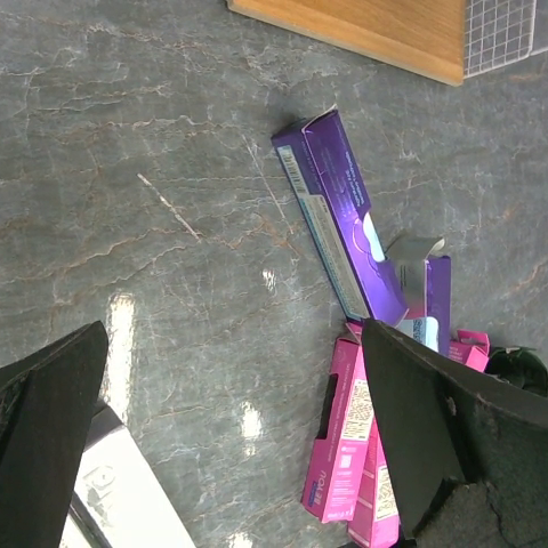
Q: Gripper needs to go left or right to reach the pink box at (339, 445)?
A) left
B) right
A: B) right
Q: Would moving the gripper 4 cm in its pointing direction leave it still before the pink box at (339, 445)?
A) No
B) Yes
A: B) Yes
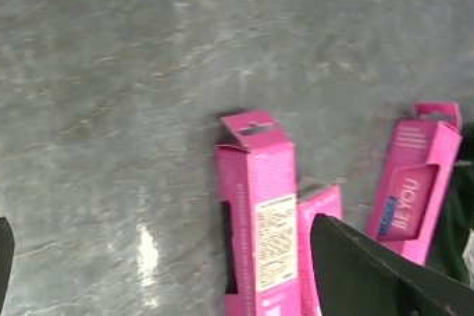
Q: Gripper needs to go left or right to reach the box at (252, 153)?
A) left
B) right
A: B) right
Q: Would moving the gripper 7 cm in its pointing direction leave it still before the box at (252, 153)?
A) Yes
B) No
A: A) Yes
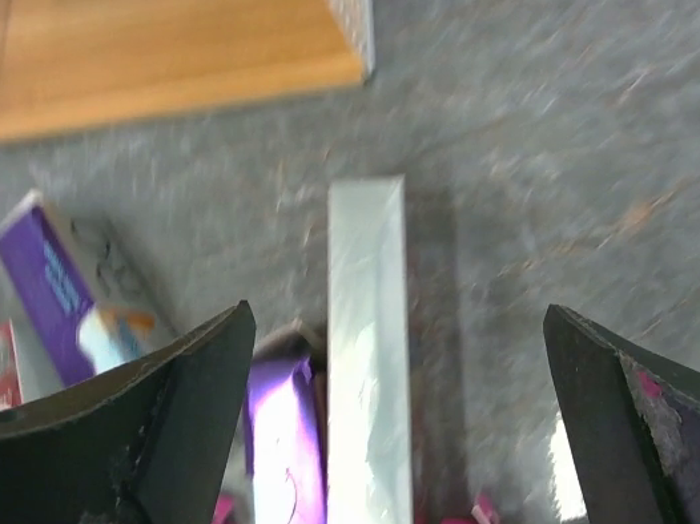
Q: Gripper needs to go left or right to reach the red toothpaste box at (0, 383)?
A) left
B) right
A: A) left
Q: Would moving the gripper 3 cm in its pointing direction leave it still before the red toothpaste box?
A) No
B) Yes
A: B) Yes
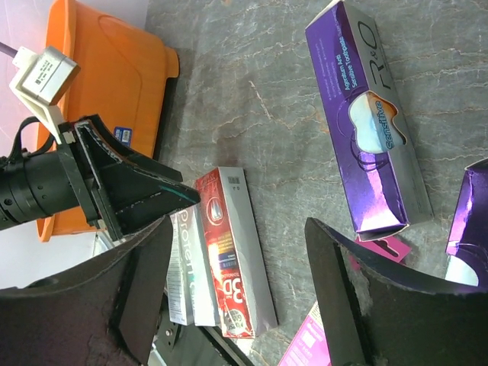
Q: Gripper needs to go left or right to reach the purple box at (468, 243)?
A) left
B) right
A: B) right
